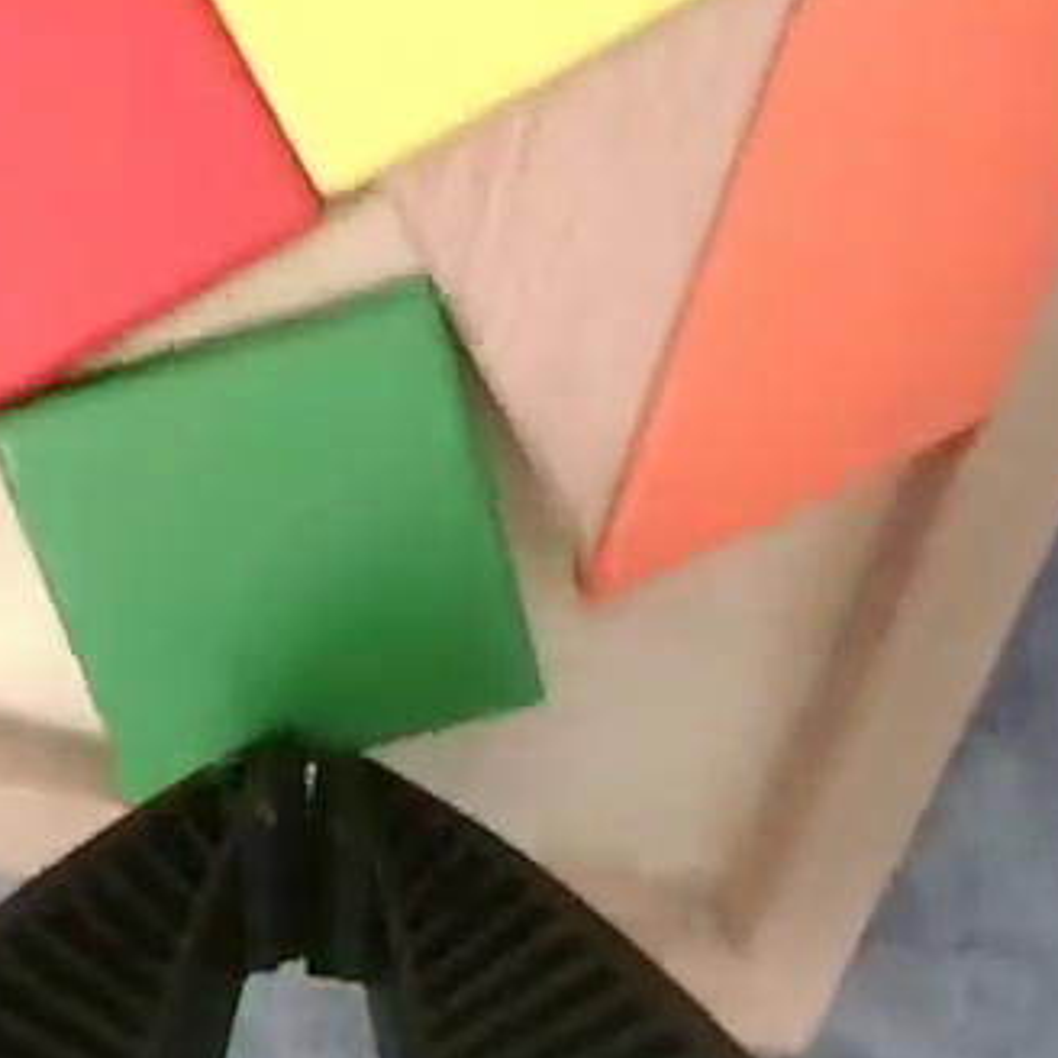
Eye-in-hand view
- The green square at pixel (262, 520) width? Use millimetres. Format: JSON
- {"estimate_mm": 36}
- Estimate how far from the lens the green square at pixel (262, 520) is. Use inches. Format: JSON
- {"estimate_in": 5}
